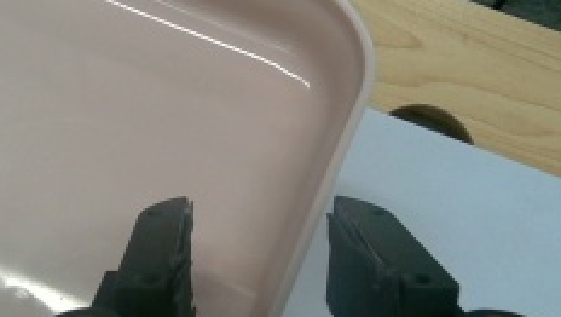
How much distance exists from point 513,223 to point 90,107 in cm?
17.3

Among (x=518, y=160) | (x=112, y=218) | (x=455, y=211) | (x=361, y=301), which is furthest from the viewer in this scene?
(x=518, y=160)

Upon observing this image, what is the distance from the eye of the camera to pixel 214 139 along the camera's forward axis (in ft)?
0.574

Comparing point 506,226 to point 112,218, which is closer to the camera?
point 112,218

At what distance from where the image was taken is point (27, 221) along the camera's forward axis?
168 millimetres

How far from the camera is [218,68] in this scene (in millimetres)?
176

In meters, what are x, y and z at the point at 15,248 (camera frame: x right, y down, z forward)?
(-0.089, 0.030, 0.166)

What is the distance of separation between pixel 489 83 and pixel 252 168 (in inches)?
5.79

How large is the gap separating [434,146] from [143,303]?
7.24 inches

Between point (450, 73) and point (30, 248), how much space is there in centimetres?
20.4

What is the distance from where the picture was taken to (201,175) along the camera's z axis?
0.570 ft

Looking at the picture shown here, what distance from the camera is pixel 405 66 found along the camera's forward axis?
10.45 inches

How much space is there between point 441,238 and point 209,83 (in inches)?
4.50

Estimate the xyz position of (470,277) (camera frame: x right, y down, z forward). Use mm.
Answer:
(75, 48, 216)

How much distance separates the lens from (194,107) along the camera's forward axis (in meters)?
0.176

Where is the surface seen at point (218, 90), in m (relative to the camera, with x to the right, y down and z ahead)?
(-0.021, -0.022, 0.176)

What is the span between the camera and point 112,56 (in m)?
0.178

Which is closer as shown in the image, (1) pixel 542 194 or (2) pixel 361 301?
(2) pixel 361 301

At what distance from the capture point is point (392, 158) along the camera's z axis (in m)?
0.229

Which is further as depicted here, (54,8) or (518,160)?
(518,160)

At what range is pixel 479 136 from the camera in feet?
0.846

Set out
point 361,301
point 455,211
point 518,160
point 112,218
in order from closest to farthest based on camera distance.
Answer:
point 361,301 → point 112,218 → point 455,211 → point 518,160

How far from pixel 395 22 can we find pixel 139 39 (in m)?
0.141
